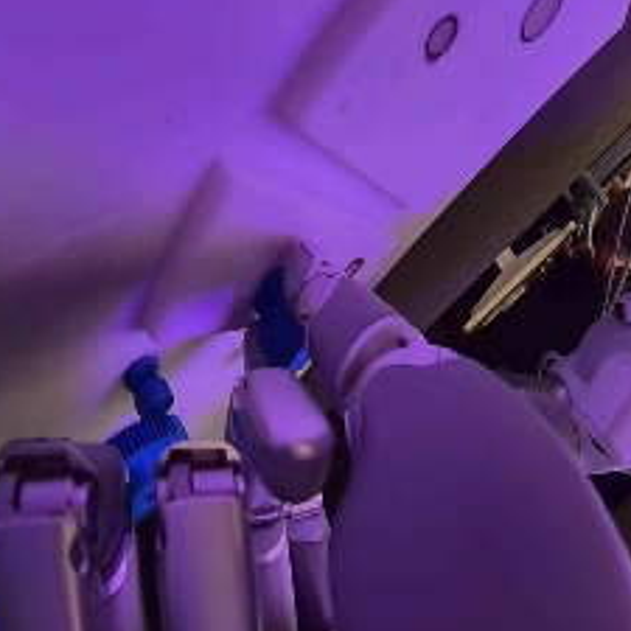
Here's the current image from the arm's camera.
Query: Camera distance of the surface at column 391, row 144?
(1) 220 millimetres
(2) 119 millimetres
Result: 2
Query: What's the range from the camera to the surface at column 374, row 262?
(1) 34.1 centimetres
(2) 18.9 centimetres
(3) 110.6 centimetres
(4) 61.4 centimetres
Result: 2
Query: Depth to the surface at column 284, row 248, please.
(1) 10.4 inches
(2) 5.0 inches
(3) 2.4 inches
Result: 2
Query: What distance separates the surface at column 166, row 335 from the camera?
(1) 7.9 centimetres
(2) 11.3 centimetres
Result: 2
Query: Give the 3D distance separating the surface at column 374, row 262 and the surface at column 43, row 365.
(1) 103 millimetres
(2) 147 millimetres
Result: 2
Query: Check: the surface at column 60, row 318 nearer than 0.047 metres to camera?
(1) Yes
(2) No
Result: 2
